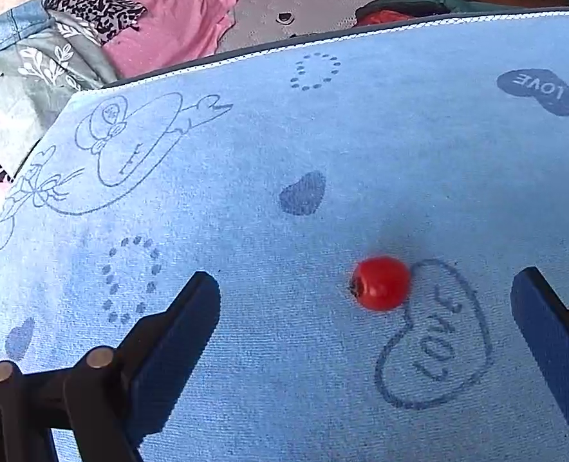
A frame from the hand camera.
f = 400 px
Input: Give me the depth of the spot at pixel column 164, row 52. [meters] Reply in plain English.
Output: Approximately 1.113 m.
Input: Which is further into the scene, the blue towel located at column 434, row 139 or the red cherry tomato located at column 381, row 284? Reply in plain English.
Output: I think the blue towel.
Input: Report the point-to-point distance between the red cherry tomato located at column 381, row 284 and the blue towel located at column 434, row 139. [meters] Reply in plain English.
Output: Just about 0.134 m.
Input: Please report the distance between the lens and the spot at pixel column 162, row 0. [meters] Reply in plain English.
Output: 1.212 m.
Input: How far is the spot at pixel column 162, row 148 from where the picture was taken? [meters] Reply in plain English.
Output: It's about 0.327 m away.
